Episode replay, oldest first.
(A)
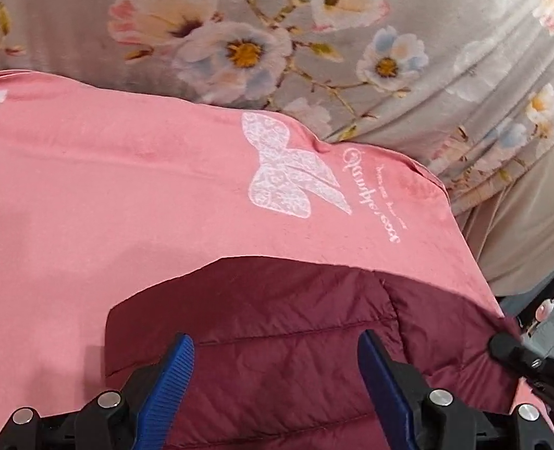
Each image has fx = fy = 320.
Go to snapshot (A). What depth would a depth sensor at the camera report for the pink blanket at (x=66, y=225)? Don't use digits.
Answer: thirty-two centimetres
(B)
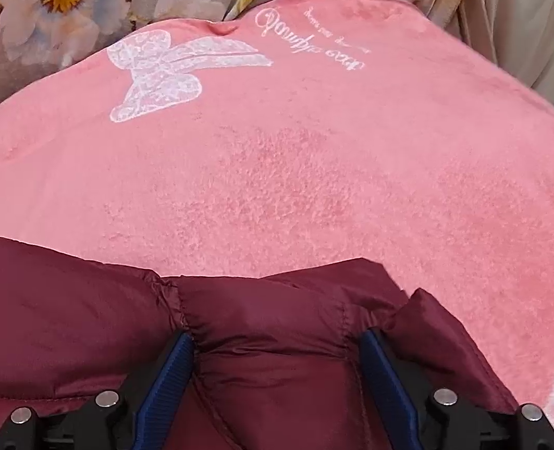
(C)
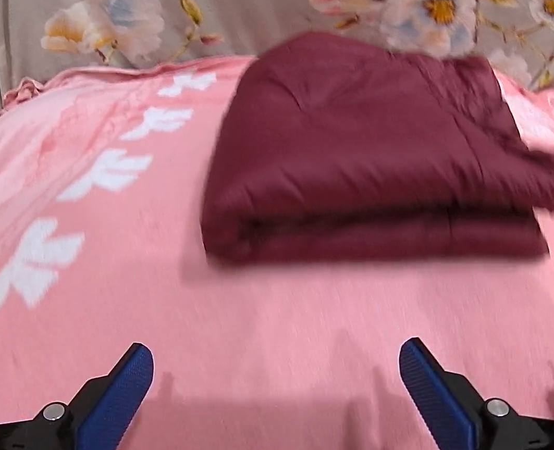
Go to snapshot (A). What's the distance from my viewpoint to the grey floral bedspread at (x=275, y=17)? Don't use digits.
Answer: forty-eight centimetres
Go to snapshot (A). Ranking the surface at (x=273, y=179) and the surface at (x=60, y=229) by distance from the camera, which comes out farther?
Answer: the surface at (x=273, y=179)
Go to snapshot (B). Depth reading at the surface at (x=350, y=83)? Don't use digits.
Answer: thirty-three centimetres
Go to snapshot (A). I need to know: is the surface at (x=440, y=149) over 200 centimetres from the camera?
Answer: no
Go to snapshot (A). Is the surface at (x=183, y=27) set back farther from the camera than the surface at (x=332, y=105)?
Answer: no
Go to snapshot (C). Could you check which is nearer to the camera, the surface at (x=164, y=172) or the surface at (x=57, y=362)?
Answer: the surface at (x=57, y=362)
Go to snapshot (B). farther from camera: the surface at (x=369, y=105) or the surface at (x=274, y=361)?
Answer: the surface at (x=369, y=105)
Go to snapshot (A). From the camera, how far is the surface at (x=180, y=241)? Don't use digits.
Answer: thirty-seven centimetres
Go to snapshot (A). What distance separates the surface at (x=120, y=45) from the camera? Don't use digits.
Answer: forty-five centimetres
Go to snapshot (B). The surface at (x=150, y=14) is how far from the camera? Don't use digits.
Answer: forty-four centimetres
